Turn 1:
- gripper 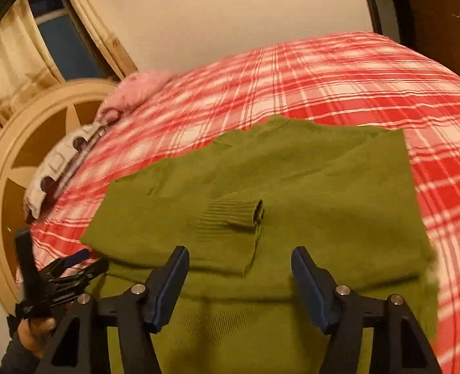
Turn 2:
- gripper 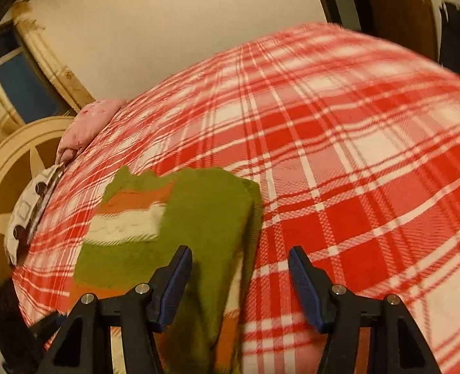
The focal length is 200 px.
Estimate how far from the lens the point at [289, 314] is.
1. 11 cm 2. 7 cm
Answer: 1.
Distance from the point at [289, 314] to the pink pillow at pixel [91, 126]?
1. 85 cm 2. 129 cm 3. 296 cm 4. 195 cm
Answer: 2.
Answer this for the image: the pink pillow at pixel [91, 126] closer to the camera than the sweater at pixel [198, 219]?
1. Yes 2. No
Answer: 2.
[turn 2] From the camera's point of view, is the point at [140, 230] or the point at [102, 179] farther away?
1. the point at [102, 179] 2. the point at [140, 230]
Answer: 1.
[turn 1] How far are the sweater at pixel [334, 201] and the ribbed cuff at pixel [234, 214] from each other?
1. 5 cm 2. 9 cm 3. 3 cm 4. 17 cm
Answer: 2.
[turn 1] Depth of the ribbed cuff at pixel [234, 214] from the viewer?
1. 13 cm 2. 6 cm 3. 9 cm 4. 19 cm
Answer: 4.
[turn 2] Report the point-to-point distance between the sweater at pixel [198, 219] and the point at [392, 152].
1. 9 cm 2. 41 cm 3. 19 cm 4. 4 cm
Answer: 3.
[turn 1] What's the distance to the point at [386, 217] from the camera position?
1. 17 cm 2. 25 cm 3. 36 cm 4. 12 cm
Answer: 4.
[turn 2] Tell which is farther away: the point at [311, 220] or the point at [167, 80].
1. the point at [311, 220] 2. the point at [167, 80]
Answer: 2.
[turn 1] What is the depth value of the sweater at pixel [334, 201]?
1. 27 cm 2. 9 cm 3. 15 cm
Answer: 3.
